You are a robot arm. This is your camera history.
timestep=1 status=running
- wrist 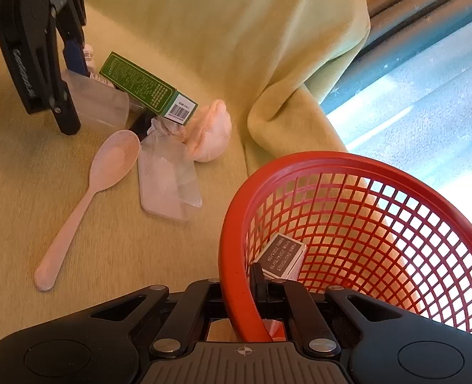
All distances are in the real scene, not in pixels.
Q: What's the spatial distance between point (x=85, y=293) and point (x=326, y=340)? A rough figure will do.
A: Approximately 0.15 m
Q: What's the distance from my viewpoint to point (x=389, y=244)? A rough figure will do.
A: Approximately 0.19 m
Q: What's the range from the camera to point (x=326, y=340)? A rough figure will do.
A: Approximately 0.06 m
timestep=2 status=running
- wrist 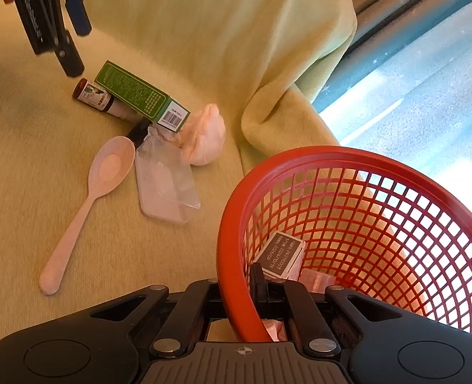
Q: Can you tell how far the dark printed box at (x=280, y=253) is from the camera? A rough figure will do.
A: Approximately 0.16 m
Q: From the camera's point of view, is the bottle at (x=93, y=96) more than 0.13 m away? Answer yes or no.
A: Yes
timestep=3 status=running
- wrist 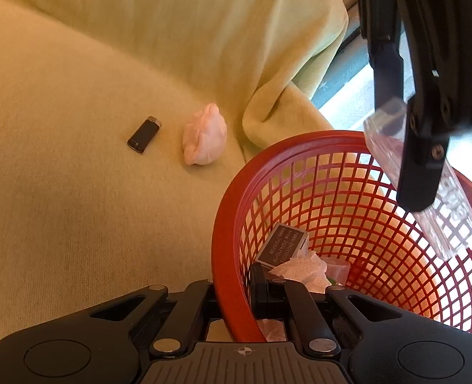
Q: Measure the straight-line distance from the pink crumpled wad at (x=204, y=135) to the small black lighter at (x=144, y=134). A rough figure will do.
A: Approximately 0.09 m
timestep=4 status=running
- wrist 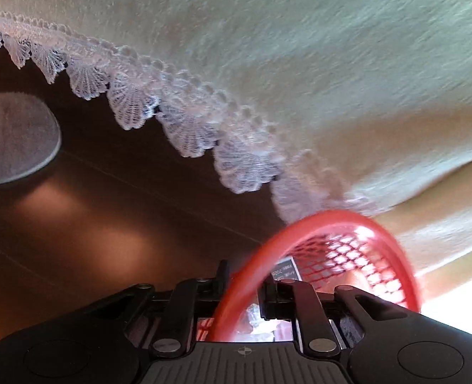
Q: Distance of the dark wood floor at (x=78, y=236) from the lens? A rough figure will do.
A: Approximately 0.24 m
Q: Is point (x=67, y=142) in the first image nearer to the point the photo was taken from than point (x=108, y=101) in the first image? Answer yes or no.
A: Yes
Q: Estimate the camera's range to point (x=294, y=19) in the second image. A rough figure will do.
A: Approximately 0.44 m
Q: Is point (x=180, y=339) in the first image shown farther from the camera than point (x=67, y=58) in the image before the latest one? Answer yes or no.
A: No
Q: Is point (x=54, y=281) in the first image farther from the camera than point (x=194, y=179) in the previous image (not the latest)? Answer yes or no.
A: No
